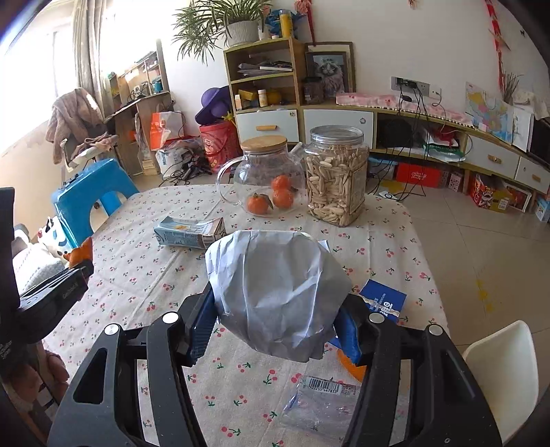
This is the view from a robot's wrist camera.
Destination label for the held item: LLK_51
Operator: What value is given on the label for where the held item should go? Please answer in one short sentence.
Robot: The destination label is LLK_51.
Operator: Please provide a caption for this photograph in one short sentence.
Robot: A black gripper holds a crumpled, shiny object in a cluttered room.
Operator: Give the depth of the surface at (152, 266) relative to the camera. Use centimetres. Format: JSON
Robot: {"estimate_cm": 31.1}
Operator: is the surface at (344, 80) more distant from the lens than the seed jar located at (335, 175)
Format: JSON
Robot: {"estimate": true}
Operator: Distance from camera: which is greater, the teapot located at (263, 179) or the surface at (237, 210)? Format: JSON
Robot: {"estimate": "surface at (237, 210)"}
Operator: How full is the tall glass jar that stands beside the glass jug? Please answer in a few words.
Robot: Nearly full
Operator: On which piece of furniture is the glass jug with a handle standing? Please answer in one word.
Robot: Table
